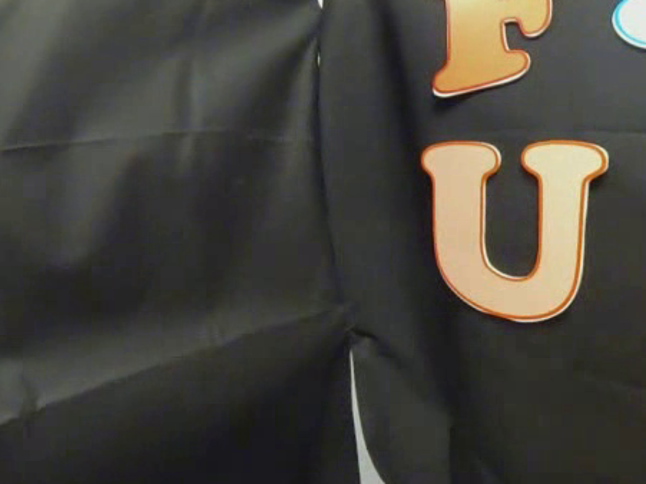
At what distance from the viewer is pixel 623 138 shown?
50.2cm

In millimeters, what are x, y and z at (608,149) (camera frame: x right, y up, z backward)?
(365, 160, -523)

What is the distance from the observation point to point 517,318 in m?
0.67

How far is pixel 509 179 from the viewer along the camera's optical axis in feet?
2.19

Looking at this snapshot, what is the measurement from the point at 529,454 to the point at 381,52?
98.7cm

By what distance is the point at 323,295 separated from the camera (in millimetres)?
989

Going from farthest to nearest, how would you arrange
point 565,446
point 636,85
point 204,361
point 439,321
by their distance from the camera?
1. point 439,321
2. point 204,361
3. point 565,446
4. point 636,85

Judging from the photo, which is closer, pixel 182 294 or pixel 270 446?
pixel 182 294

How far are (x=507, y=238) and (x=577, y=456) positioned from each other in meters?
0.45

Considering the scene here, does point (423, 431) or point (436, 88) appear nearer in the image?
point (436, 88)

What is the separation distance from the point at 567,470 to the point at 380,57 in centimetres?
101.2

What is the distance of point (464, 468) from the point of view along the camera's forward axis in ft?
3.06

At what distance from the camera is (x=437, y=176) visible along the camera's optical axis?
0.80 metres

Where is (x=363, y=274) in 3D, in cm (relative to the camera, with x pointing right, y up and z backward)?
(8.7, -7.9, -99.0)

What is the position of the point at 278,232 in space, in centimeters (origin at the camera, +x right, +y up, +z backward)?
(-9.0, 2.3, -91.9)

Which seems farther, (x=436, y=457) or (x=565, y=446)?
(x=436, y=457)

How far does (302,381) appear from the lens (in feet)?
3.10

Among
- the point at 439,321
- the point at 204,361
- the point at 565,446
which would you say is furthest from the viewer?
the point at 439,321

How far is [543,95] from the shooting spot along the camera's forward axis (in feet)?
1.98

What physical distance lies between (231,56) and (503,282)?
0.72m

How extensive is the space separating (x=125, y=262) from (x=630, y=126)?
76.3 centimetres

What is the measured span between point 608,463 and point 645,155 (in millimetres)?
559

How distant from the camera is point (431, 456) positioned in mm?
1013
